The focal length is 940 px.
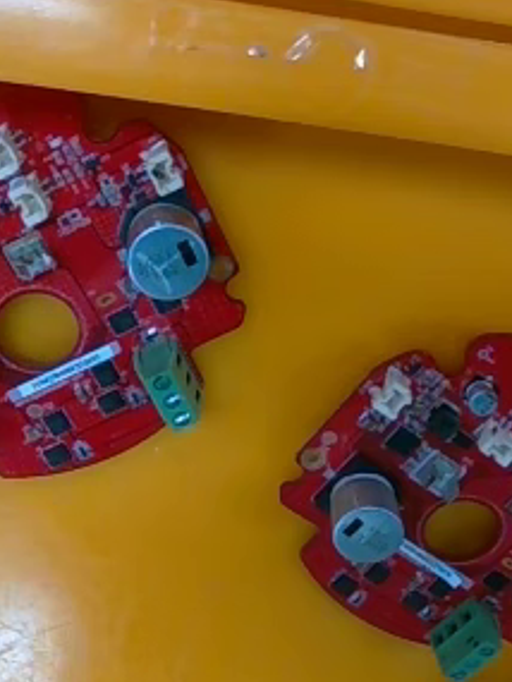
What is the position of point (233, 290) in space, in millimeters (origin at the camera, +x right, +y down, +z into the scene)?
(-5, -11, 212)

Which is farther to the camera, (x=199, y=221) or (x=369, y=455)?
(x=369, y=455)

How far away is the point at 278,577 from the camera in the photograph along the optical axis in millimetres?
240

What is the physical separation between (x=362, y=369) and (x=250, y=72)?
100 millimetres

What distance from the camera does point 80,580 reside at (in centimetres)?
23.5

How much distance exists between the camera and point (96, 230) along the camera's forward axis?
19.8cm

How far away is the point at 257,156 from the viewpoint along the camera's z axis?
20.3 cm

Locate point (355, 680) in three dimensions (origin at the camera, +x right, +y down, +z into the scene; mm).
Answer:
(27, 93, 253)

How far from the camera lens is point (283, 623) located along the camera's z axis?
245mm

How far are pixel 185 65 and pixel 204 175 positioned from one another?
6.8 centimetres

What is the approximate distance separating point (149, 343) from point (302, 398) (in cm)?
3.9

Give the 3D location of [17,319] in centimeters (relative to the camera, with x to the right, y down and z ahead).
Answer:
(-5.3, -0.5, 20.8)

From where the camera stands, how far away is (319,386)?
0.729 feet

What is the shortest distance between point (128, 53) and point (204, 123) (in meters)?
0.066

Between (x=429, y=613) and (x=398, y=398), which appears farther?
(x=429, y=613)

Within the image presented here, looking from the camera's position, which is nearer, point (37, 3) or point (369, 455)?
point (37, 3)

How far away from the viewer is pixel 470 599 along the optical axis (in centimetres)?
23.9

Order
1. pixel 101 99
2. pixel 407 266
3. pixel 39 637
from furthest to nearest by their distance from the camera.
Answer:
pixel 39 637, pixel 407 266, pixel 101 99

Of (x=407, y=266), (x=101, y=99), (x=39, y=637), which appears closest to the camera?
(x=101, y=99)

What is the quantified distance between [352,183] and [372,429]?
2.17 inches

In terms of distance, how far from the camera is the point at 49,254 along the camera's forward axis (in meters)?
0.198

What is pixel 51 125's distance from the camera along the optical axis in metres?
0.188

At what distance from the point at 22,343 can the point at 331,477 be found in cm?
7.8
